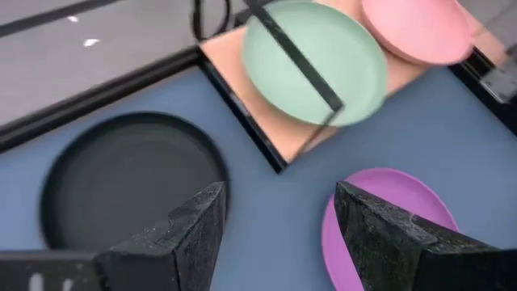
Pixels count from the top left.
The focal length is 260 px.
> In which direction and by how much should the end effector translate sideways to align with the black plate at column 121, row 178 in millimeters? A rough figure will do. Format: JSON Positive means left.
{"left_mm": 172}
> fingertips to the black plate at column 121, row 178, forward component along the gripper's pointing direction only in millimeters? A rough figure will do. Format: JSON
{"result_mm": 175}
